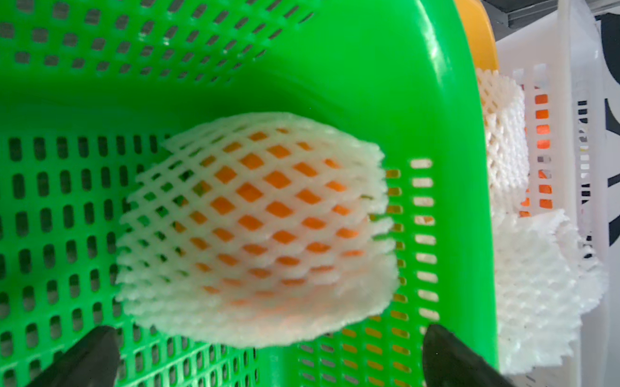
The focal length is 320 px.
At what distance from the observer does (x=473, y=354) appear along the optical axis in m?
0.089

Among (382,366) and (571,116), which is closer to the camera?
(382,366)

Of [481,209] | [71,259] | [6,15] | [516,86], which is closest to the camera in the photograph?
[6,15]

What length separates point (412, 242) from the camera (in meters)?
0.141

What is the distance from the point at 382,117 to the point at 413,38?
1.28 inches

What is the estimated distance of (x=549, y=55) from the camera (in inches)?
9.64

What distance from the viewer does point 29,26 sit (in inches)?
2.57

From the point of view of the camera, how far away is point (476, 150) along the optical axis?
0.124 meters

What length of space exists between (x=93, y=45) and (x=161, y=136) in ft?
0.155

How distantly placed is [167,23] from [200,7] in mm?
11

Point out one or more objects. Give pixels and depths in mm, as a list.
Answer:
- netted orange [256, 226]: 103 mm

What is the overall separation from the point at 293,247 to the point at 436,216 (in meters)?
0.063

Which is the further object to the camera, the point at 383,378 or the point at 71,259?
the point at 383,378

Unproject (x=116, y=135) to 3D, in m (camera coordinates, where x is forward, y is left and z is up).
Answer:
(0.111, 0.075, 0.021)

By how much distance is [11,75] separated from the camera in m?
0.079

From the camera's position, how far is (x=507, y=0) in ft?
1.710

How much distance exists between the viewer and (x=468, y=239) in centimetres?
13.0

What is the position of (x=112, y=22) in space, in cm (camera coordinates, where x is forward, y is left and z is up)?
(7.3, 5.2, 4.2)
